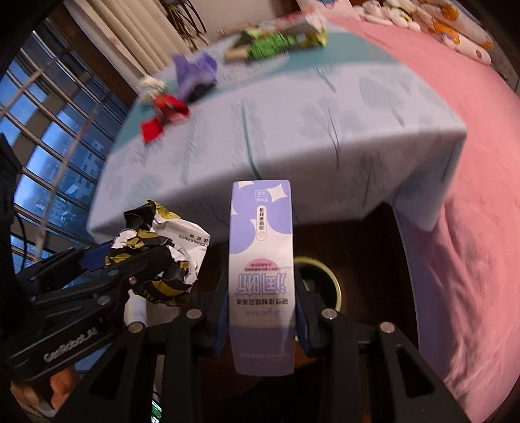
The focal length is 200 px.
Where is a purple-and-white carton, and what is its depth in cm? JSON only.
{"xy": [262, 320], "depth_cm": 9.1}
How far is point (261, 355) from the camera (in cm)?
8.8
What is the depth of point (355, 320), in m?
0.637
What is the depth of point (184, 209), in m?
0.248
